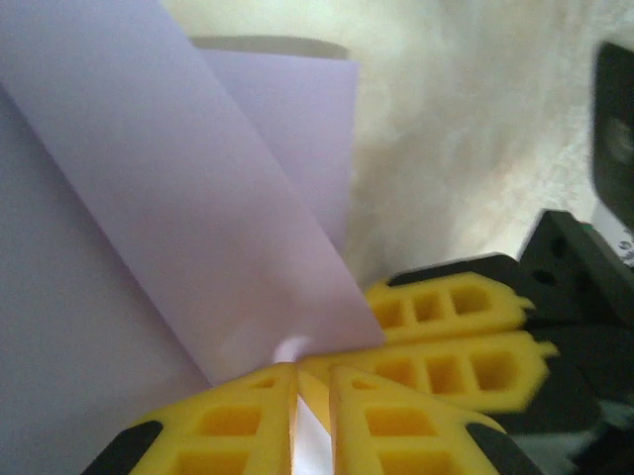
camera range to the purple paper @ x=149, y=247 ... 68 millimetres
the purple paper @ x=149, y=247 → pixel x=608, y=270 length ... 119 millimetres
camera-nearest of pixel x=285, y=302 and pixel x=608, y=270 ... pixel x=285, y=302
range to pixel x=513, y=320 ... 100 millimetres
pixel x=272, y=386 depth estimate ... 78 millimetres
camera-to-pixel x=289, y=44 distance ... 81 millimetres
